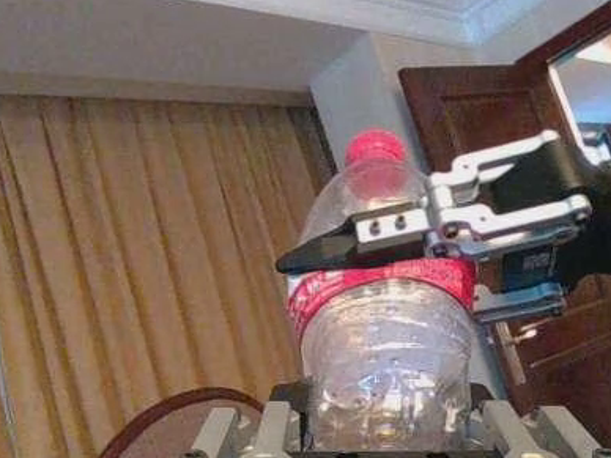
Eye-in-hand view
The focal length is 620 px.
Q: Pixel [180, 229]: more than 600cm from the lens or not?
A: No
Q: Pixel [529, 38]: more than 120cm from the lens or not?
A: Yes
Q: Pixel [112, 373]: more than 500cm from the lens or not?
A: No
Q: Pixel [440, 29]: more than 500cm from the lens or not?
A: No
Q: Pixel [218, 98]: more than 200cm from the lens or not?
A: Yes
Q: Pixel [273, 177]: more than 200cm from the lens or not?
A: Yes
